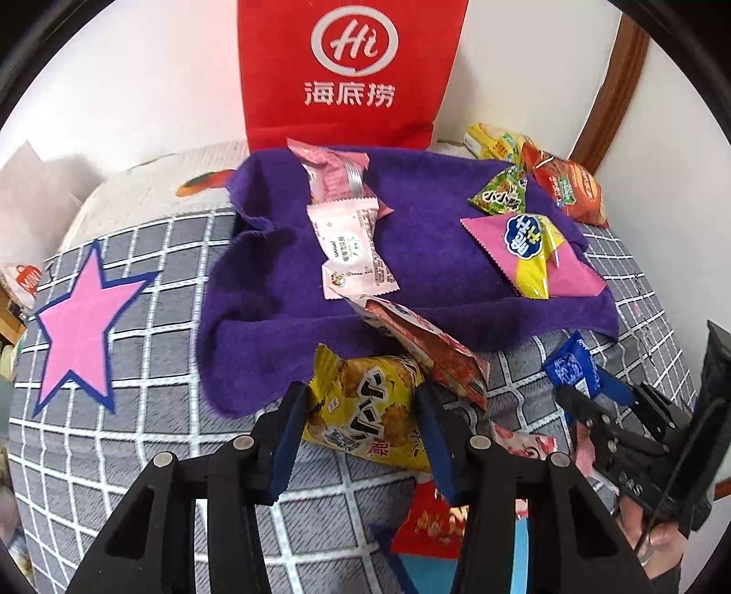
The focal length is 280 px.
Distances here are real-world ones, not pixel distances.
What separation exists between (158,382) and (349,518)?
146mm

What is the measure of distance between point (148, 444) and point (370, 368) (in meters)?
0.15

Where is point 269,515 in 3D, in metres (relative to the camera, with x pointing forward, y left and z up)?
(0.119, 0.050, -0.108)

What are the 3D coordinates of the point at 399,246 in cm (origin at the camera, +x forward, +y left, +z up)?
(22.7, -3.2, 5.9)

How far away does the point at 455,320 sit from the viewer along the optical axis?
0.16m

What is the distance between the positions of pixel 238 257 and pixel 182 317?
0.07 metres

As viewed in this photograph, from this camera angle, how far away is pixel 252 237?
0.17 m

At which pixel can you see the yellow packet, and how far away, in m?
(366,412), 0.107 m

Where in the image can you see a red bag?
(351, 68)

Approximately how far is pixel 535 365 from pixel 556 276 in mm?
73

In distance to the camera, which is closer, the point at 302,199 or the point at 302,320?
the point at 302,320

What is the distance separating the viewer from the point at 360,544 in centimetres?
11.6

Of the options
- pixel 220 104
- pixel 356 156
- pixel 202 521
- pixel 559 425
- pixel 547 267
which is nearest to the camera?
pixel 202 521

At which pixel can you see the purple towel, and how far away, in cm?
(283, 292), 19.1 cm

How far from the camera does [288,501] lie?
12.5cm

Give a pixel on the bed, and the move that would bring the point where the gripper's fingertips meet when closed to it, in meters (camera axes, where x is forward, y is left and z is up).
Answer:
(137, 434), offset (-0.004, 0.144, -0.041)

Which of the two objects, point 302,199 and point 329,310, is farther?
point 302,199

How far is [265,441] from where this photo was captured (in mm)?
77

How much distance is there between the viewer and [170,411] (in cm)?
13.9

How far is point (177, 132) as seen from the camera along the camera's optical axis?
0.918 feet

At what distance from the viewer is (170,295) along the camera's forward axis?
0.595 ft
